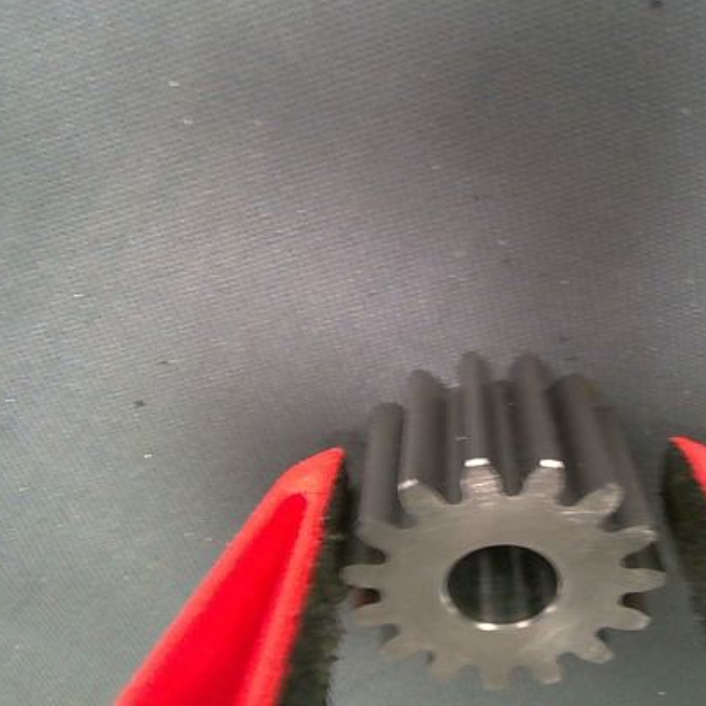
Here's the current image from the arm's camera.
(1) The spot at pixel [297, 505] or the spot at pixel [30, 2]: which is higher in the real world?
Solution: The spot at pixel [297, 505] is higher.
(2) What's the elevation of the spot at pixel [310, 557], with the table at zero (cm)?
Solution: Its height is 3.2 cm.
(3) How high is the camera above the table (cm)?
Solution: The camera is at 8.5 cm.
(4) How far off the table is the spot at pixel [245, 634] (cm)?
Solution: Its height is 3.9 cm.
